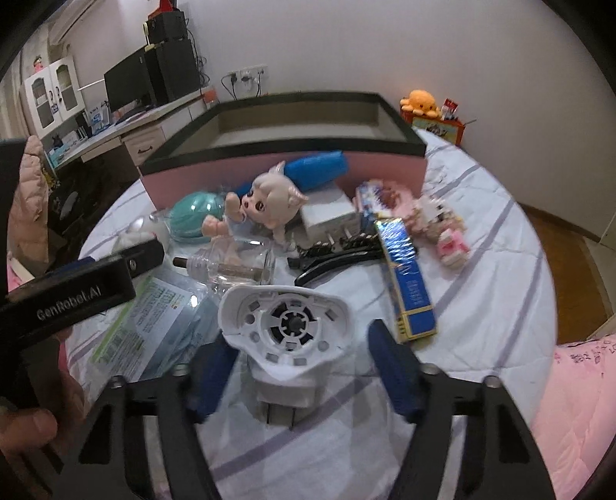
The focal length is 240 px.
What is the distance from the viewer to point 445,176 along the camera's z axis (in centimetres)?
22.4

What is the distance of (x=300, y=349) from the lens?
9.9cm

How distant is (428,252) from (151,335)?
0.187 meters

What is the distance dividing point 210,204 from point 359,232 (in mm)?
120

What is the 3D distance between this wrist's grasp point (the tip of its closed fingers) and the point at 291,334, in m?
0.028

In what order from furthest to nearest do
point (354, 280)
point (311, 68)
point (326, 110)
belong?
1. point (311, 68)
2. point (326, 110)
3. point (354, 280)

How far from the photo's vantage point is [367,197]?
0.559ft

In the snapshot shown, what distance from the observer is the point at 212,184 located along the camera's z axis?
0.203 metres

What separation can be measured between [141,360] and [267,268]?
93 mm

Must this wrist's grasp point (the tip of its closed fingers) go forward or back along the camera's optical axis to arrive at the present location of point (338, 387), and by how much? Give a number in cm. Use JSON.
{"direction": "back", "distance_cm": 2.0}

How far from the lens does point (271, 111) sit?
1.107 ft

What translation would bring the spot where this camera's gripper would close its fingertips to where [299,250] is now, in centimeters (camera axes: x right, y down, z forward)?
(-0.4, -4.5, 3.4)

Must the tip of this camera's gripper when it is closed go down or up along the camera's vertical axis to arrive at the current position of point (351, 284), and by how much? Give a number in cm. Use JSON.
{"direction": "up", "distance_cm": 2.3}

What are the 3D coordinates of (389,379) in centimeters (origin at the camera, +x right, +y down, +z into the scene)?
(3.4, 4.6, 8.3)

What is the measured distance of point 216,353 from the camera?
8.6cm

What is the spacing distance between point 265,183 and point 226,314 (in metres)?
0.097

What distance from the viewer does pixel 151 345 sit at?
0.098 meters

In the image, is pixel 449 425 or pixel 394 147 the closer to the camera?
pixel 449 425

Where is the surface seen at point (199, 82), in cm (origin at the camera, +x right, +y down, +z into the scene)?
(-60.6, -106.0, 98.6)

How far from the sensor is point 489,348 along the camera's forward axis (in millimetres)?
107

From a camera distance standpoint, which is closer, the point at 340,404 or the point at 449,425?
the point at 449,425

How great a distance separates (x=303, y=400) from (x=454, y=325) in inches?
3.93

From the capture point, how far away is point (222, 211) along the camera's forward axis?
0.182 m

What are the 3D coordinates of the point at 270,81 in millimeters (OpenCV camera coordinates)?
(-183, -1022, 1037)

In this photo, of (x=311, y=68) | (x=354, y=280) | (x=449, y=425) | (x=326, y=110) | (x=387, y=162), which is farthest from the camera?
(x=311, y=68)

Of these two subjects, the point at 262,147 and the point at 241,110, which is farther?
the point at 241,110

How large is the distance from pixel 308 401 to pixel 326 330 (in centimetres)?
3.4
